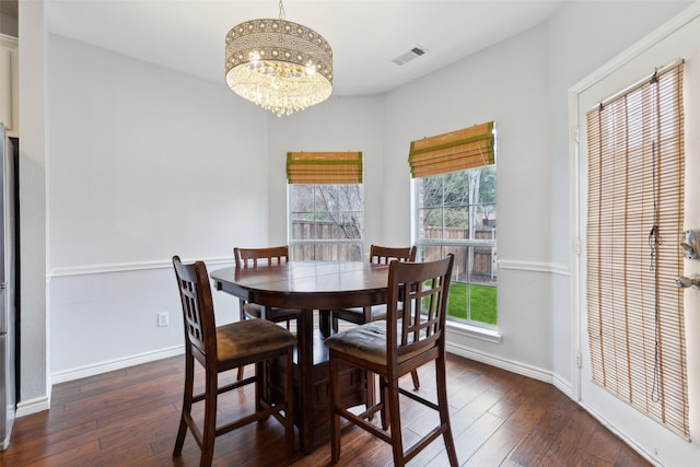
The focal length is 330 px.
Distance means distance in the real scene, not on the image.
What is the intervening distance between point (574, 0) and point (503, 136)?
91cm

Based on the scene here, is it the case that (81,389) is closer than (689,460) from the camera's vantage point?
No

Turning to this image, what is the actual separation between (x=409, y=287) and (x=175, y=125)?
276 centimetres

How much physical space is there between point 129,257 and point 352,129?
8.03ft

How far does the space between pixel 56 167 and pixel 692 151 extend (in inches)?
148

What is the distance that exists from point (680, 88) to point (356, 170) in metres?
2.52

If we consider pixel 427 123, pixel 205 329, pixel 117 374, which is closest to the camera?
pixel 205 329

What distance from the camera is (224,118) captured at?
3.30 m

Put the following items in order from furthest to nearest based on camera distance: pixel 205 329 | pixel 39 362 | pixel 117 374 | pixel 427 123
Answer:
pixel 427 123 > pixel 117 374 > pixel 39 362 > pixel 205 329

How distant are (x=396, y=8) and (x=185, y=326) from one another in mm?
2363

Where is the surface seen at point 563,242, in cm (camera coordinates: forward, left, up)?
(224, -146, -6)

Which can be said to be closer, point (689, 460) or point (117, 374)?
point (689, 460)

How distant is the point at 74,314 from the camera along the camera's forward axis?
2.51 m

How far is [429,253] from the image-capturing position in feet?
10.8

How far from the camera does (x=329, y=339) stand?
1.60 meters

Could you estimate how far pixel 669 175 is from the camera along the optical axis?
4.85 feet

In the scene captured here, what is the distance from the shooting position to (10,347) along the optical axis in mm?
1863

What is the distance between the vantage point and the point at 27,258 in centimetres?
200

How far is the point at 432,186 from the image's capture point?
324 cm

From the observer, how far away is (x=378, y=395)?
230 centimetres

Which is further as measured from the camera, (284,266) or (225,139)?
(225,139)

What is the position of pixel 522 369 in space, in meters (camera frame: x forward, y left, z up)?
(2.53, -1.33, -1.05)

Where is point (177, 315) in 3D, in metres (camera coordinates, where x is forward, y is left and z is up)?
(2.99, 1.57, -0.75)
